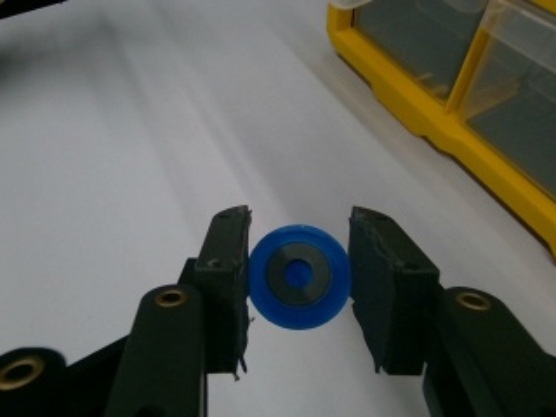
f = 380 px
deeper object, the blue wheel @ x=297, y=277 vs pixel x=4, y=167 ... pixel x=4, y=167
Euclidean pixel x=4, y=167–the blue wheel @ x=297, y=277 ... 0.29 m
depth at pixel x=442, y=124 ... 0.25 m
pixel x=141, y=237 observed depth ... 0.24 m
